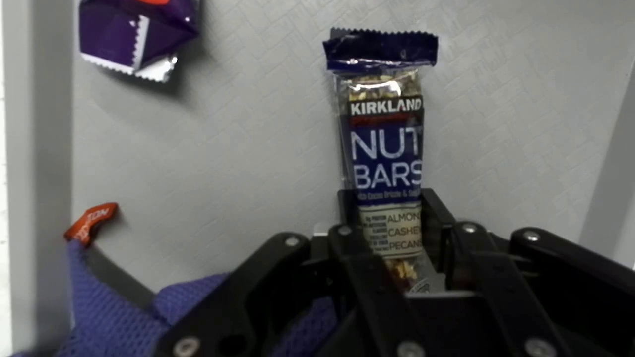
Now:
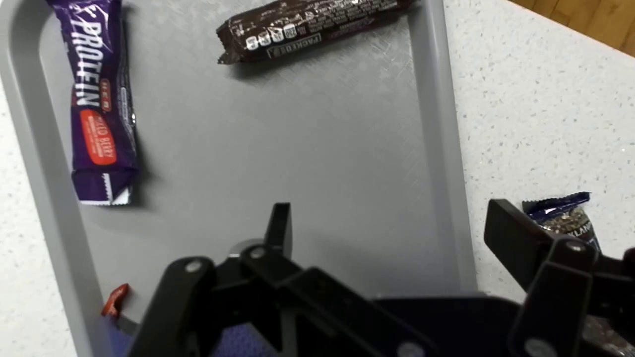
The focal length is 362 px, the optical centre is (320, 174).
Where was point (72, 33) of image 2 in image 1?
out of view
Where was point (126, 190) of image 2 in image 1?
[165, 60]
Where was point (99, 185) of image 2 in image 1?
[124, 35]
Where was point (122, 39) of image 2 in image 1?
out of view
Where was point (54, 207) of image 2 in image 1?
[35, 48]
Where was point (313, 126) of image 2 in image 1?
[469, 63]
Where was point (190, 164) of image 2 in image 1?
[269, 57]
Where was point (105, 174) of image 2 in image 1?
[142, 18]
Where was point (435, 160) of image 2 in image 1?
[617, 169]
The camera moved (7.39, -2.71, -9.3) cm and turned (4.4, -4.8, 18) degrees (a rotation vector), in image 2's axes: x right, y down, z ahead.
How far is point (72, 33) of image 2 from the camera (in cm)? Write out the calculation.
Match in image 1: out of view, so can't triangulate
Depth ≈ 23.4 cm
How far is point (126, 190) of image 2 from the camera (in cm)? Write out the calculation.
Match in image 1: (165, 60)
Lens distortion: small
Corrected for the turn = (165, 60) rotated by (-4.4, 4.8, -18) degrees = (180, 139)
Shift in x = 180 − 126 = 54 px
Pixels from centre = 180 − 320 = -140 px
Depth = (focal length × move right − pixels from centre × move ahead) ÷ shift = (362 × 7.39 − (-140) × (-9.3)) ÷ 54 = (2675.18 − 1302) ÷ 54 = 1373.18 ÷ 54 = 25.4 cm
